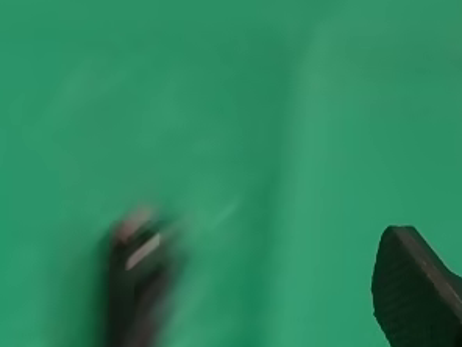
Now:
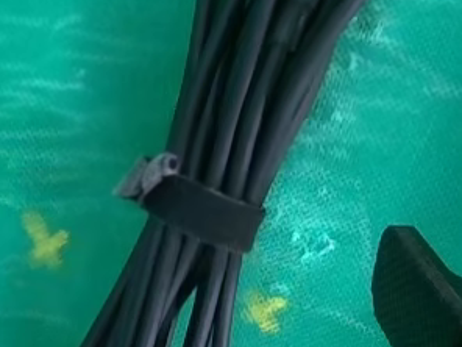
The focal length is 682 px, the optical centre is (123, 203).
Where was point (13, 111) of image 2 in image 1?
out of view
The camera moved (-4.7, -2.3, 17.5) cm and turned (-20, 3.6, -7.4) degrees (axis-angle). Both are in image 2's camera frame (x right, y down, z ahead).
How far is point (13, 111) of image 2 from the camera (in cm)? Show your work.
In image 1: out of view, so can't triangulate
Depth by eye: about 21.1 cm
